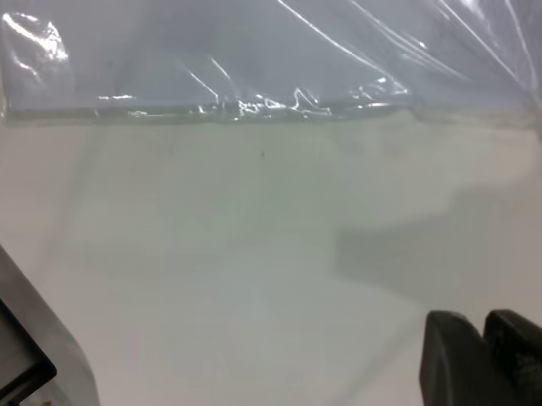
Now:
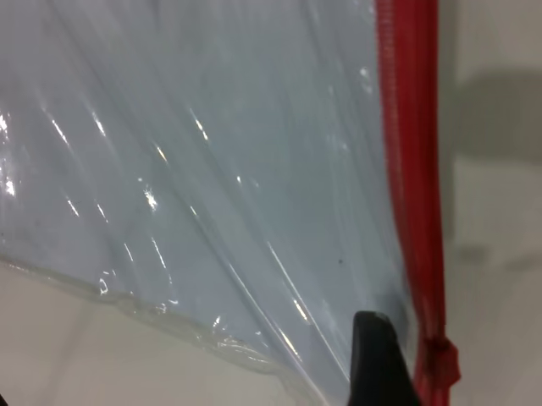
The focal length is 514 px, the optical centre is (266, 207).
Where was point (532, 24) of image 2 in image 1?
out of view
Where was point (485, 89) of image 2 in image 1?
out of view
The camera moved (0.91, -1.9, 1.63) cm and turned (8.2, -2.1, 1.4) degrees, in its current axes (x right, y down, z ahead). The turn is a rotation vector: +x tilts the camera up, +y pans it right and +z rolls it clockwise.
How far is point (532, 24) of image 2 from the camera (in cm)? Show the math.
Same point in image 1: out of view, so can't triangulate
Depth ≈ 16.4 cm
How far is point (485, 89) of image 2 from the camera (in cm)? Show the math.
Same point in image 1: out of view, so can't triangulate
Depth ≈ 17.0 cm
